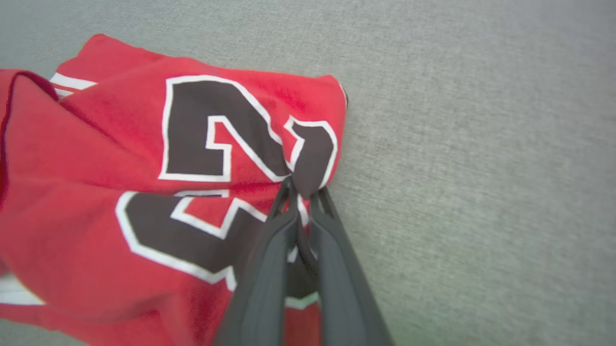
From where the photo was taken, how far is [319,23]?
0.162m

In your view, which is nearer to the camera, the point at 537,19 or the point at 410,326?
the point at 410,326

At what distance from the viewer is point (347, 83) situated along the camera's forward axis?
13.5 cm

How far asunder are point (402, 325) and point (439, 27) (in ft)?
0.569

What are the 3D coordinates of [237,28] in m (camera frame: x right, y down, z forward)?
(-0.051, -0.104, 0.169)

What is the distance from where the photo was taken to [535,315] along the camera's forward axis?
0.083m

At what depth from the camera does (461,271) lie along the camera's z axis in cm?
9.1

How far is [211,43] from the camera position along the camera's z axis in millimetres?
165

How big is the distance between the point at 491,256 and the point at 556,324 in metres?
0.032

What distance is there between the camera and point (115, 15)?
0.203 meters

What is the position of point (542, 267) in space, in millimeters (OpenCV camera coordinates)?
(93, 38, 88)

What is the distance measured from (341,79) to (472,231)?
10.1 cm

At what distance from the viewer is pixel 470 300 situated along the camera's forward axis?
0.087 metres

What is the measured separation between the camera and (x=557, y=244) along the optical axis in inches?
3.56

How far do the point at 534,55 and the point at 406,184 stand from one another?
12.2 cm

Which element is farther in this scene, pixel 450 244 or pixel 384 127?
pixel 384 127

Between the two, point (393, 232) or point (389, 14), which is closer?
point (393, 232)

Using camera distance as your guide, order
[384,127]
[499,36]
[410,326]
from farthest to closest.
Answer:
[499,36], [384,127], [410,326]

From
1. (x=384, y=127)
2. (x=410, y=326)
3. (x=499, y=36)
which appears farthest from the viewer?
(x=499, y=36)

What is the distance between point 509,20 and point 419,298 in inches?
7.35

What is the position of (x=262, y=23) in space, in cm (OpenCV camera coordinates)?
(-3.2, -10.8, 16.9)

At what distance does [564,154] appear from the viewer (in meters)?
0.105

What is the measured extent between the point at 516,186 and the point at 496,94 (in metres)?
0.053
